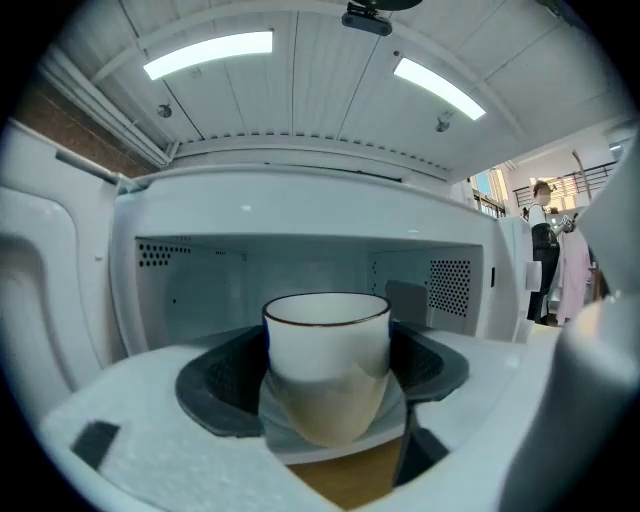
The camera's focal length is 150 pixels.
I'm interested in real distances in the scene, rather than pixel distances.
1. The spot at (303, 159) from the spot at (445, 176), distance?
295 cm.
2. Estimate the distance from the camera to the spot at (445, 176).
246 cm.
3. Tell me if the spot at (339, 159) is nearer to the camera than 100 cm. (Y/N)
N.
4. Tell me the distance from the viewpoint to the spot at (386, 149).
221 cm.
